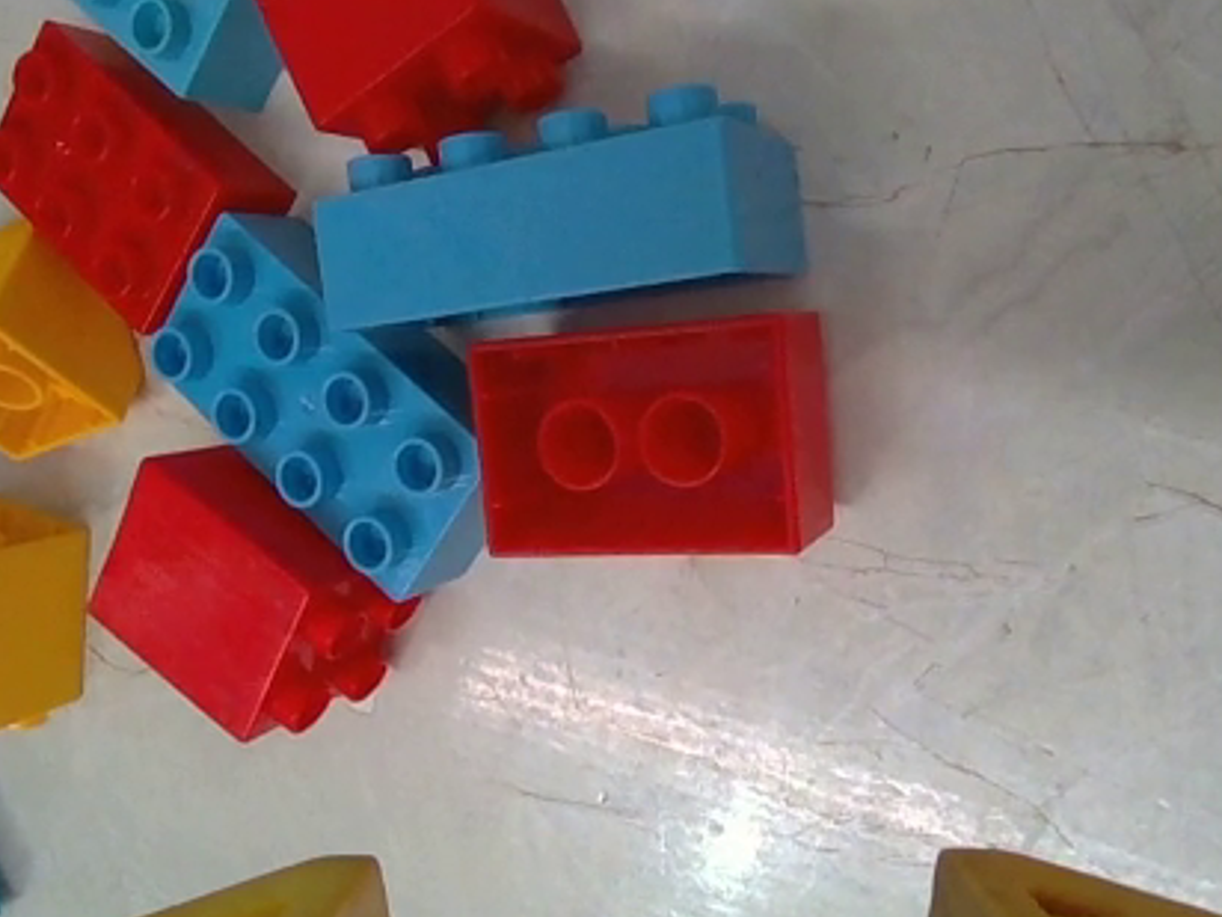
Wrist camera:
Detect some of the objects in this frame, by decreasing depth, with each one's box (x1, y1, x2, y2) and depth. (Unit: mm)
- blue toy brick: [151, 214, 483, 599]; 185 mm
- red toy brick: [89, 445, 418, 742]; 184 mm
- red toy brick: [469, 312, 833, 555]; 160 mm
- blue toy brick: [311, 86, 807, 329]; 143 mm

